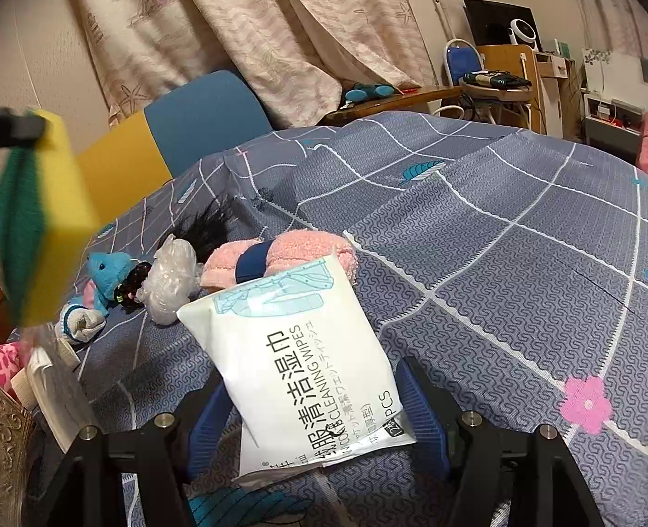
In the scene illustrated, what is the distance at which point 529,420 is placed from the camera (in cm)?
7.6

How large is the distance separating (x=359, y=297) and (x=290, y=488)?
111 millimetres

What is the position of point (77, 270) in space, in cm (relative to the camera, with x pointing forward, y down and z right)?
(51.3, 0.2, -62.1)

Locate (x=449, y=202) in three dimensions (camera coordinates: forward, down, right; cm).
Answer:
(21.2, -5.2, 10.3)

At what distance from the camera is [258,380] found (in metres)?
0.09

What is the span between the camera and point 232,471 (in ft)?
0.32

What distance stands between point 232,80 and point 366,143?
74.0 cm

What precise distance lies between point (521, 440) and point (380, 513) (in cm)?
5.5

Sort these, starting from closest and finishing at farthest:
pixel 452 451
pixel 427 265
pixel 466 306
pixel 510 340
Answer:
1. pixel 452 451
2. pixel 510 340
3. pixel 466 306
4. pixel 427 265

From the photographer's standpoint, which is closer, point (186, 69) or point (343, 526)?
point (343, 526)

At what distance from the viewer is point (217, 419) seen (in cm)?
8.2

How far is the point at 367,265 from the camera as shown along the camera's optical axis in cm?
18.6

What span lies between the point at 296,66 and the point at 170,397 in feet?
3.42

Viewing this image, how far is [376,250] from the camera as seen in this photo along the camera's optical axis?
194mm

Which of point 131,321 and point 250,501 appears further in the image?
point 131,321

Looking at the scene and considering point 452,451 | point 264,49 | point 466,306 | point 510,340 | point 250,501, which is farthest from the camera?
point 264,49

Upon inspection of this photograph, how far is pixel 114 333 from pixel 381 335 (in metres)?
0.28

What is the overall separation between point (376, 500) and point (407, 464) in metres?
0.02

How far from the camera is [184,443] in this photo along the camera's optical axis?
6.1 cm

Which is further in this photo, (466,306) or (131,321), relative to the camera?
(131,321)

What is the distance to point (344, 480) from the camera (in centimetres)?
8.5

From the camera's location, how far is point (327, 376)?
97 millimetres

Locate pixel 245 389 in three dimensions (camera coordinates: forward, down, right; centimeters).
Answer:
(9.0, 4.4, -2.8)
